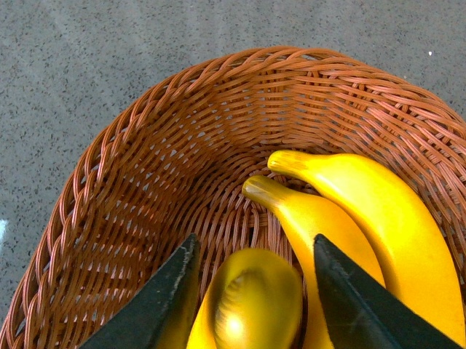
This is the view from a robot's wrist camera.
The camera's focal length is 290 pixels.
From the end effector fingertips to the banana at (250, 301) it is 0.02 meters.
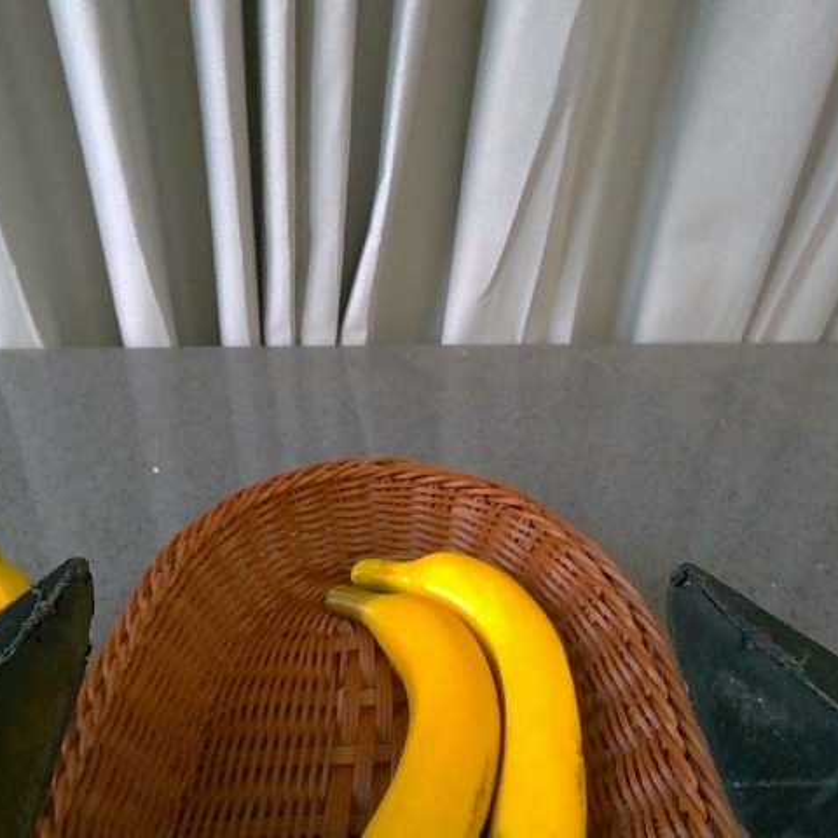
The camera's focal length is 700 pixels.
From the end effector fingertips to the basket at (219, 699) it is 0.27 meters.
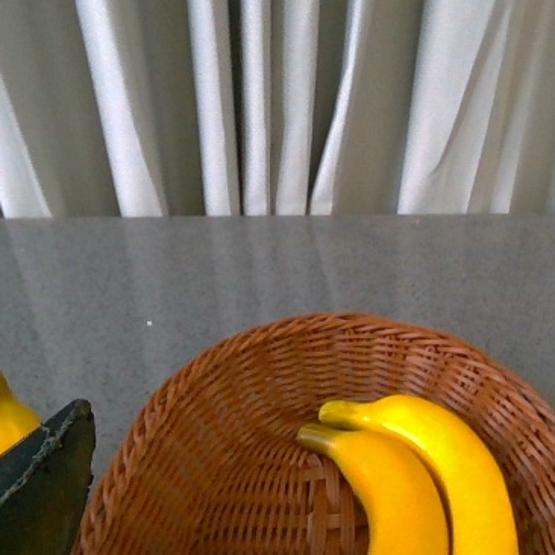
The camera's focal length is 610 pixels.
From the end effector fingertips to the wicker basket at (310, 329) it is 0.30 meters.
